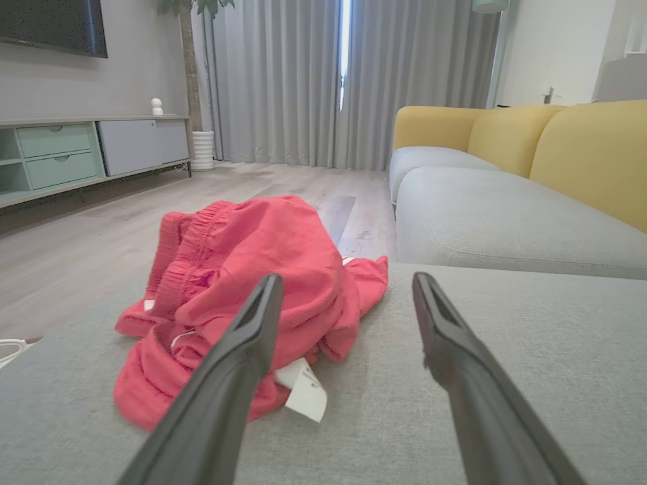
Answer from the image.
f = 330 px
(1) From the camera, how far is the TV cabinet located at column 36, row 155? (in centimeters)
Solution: 163.8 centimeters
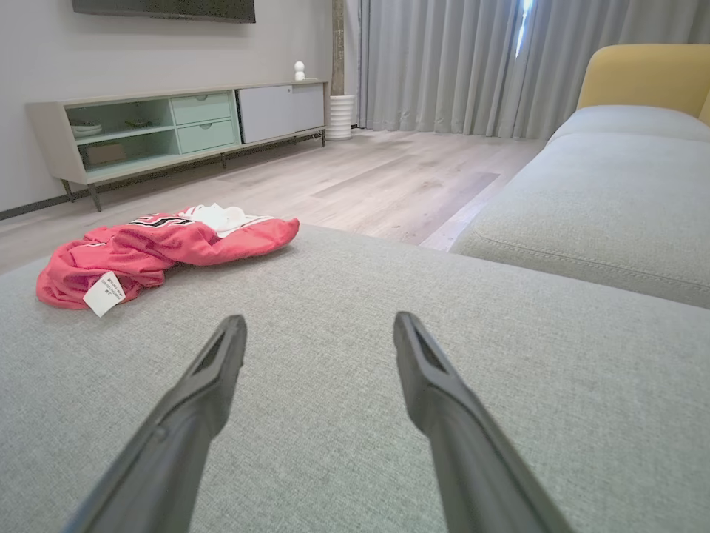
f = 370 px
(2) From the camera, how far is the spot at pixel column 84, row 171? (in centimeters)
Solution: 161.4 centimeters
